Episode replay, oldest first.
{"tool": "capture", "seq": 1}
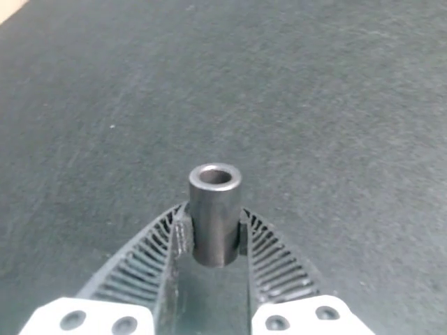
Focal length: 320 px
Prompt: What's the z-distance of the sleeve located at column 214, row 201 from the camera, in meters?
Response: 0.112 metres

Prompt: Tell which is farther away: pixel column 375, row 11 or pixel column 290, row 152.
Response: pixel column 375, row 11

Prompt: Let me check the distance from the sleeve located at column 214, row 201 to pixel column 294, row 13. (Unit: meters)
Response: 0.211 metres

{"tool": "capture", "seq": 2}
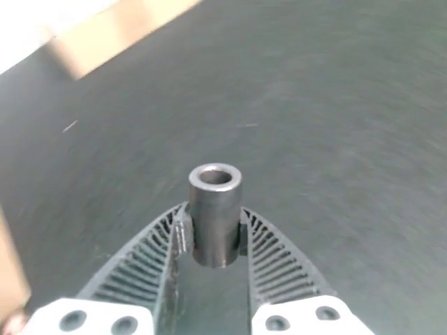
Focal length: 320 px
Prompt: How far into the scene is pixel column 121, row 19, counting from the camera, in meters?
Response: 0.339 metres

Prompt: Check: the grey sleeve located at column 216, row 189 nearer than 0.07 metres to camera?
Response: nope

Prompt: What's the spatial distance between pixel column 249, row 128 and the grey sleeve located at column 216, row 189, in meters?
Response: 0.165 metres

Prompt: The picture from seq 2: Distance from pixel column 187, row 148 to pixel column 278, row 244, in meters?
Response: 0.177 metres

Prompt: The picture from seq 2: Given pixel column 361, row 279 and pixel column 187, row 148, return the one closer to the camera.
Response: pixel column 361, row 279

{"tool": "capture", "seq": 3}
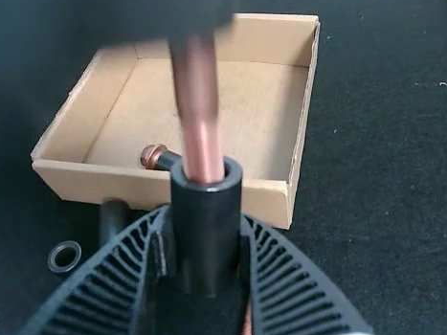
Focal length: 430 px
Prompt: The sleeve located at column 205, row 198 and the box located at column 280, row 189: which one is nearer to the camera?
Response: the sleeve

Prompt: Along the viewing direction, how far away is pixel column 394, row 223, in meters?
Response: 0.249 metres

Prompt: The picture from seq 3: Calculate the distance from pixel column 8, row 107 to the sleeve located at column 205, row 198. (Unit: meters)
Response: 0.310 metres

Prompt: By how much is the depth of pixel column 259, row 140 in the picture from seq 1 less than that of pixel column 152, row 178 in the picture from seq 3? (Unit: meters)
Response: 0.039 metres

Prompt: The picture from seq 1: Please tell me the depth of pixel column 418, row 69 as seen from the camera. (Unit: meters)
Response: 0.223 metres

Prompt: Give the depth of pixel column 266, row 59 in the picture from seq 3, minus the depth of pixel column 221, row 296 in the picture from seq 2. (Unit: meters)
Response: 0.128 metres

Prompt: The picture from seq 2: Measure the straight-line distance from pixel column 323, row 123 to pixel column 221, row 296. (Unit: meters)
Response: 0.154 metres

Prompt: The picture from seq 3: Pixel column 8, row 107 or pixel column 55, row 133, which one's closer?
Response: pixel column 55, row 133

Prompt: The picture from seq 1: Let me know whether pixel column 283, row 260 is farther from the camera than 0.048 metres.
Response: yep

